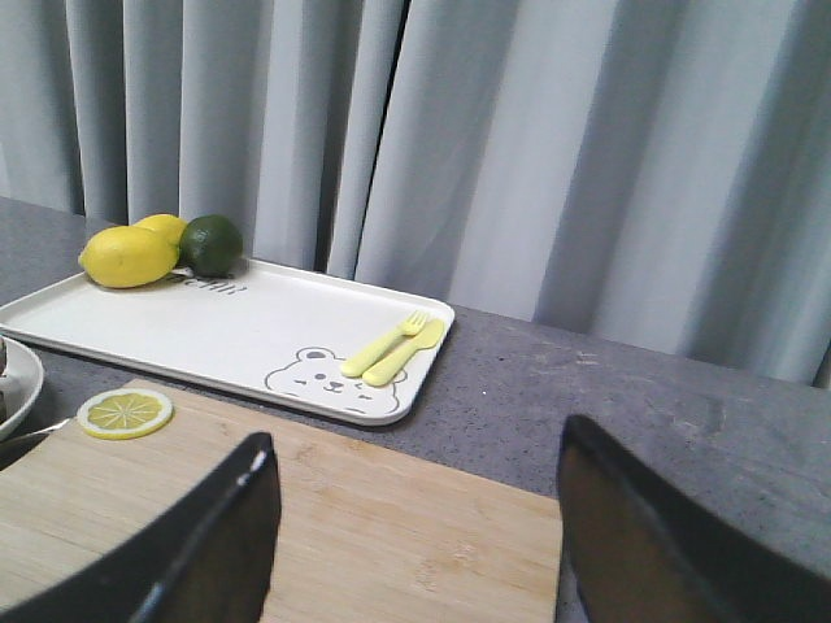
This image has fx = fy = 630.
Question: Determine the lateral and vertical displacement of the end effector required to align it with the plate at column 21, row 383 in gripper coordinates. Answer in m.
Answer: 0.271 left / 0.140 down

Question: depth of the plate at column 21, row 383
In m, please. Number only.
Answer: 0.443

